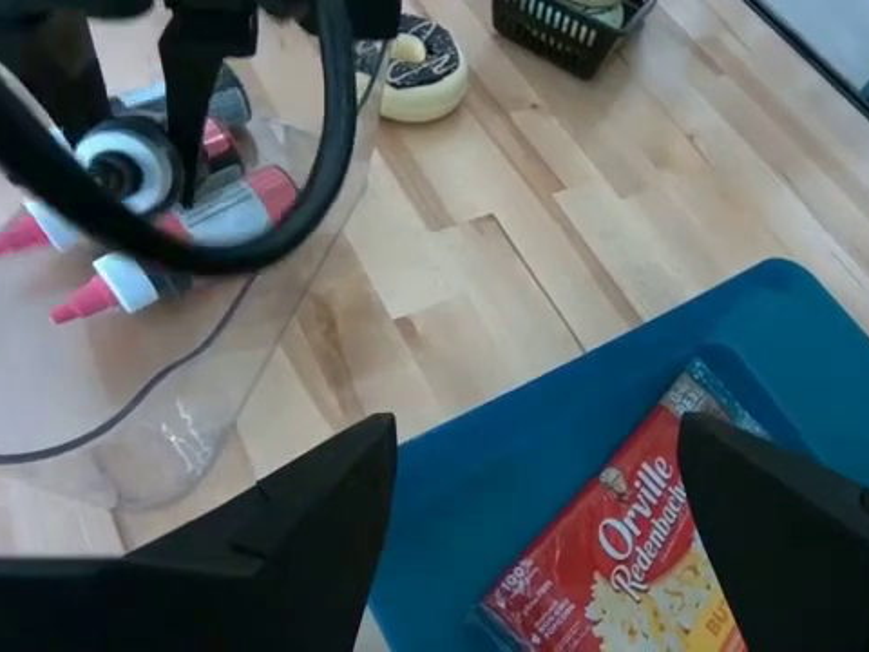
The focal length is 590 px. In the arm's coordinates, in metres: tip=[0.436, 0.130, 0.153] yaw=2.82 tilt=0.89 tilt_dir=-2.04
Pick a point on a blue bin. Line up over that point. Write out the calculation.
Blue bin: at (493, 471)
Going straight down, the gripper lands at: (444, 567)
Offset right in the picture: about 0.022 m
Offset up in the picture: about 0.043 m
Picture right, in the arm's axes = (cos(yaw), sin(yaw)) = (cos(2.82), sin(2.82)) = (-0.949, 0.316)
Picture up, in the arm's axes = (-sin(yaw), cos(yaw)) = (-0.316, -0.949)
Move = offset right * picture right + offset up * picture up = 0.022 * (-0.949, 0.316) + 0.043 * (-0.316, -0.949) = (-0.034, -0.034) m
New position = tip + move = (0.436, 0.130) + (-0.034, -0.034) = (0.402, 0.096) m
Length of the move = sqrt((-0.034)^2 + (-0.034)^2) = 0.048 m
Lined up before moving (within 0.02 m)? 0.048 >= 0.02, so no
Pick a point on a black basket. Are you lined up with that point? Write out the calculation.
Black basket: at (578, 46)
Going straight down, the gripper lands at: (444, 567)
Offset right in the picture: about 0.081 m
Offset up in the picture: about 0.348 m
Picture right, in the arm's axes = (cos(yaw), sin(yaw)) = (cos(2.82), sin(2.82)) = (-0.949, 0.316)
Picture up, in the arm's axes = (-sin(yaw), cos(yaw)) = (-0.316, -0.949)
Move = offset right * picture right + offset up * picture up = 0.081 * (-0.949, 0.316) + 0.348 * (-0.316, -0.949) = (-0.187, -0.305) m
New position = tip + move = (0.436, 0.130) + (-0.187, -0.305) = (0.249, -0.175) m
Length of the move = sqrt((-0.187)^2 + (-0.305)^2) = 0.358 m
Lined up (within 0.02 m)? 0.358 >= 0.02, so no
